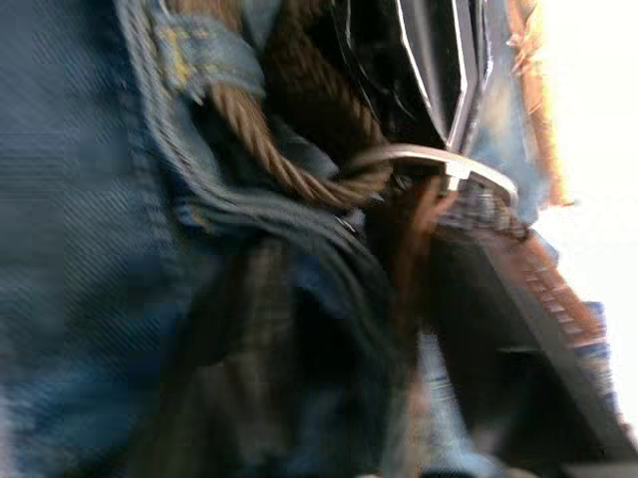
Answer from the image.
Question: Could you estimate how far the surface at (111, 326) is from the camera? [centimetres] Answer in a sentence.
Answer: The estimated depth of the surface at (111, 326) from the camera is 8.1 cm.

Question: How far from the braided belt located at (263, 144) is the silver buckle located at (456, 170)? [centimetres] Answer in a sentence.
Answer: The silver buckle located at (456, 170) and the braided belt located at (263, 144) sit about 4.4 cm from each other.

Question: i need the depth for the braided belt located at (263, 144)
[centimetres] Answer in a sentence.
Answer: Relative to the camera, the braided belt located at (263, 144) sits at a depth of 8.3 cm.

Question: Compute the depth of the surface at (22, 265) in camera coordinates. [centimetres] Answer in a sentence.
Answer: From the lens, the surface at (22, 265) is about 7.5 cm away.

